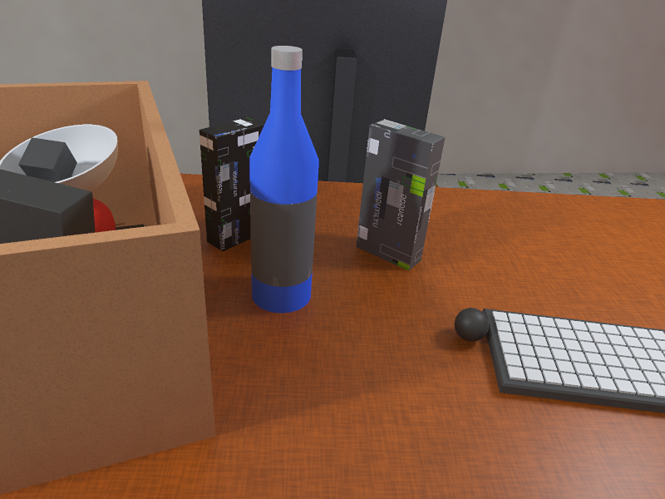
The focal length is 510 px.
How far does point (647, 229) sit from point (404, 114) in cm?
105.1

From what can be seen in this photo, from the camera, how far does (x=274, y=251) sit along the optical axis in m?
0.58

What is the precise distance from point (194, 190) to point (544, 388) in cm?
63.7

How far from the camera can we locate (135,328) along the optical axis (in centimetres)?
37.4

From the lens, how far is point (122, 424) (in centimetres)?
41.8

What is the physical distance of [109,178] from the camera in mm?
694

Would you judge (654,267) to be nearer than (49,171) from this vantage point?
No

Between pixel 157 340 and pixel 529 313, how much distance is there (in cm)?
45.5

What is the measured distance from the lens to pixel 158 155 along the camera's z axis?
17.94 inches

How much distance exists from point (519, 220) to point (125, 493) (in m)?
0.72

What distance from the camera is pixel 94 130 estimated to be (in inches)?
23.32

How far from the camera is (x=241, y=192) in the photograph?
0.71 meters

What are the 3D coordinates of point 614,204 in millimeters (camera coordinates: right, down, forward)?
(539, -86, 969)

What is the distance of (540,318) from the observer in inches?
24.58

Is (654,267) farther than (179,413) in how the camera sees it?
Yes

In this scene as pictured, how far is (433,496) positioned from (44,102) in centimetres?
61.3

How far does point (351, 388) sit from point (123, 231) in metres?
0.29

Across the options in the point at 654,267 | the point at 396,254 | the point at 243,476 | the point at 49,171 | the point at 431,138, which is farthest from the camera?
the point at 654,267

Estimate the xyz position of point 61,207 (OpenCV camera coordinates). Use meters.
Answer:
(-0.220, -0.034, 0.413)

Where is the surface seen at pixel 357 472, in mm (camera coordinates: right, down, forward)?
(22, 197, 447)

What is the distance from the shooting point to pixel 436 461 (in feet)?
1.52

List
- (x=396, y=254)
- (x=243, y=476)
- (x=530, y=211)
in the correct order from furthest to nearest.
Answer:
1. (x=530, y=211)
2. (x=396, y=254)
3. (x=243, y=476)

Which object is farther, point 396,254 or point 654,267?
point 654,267
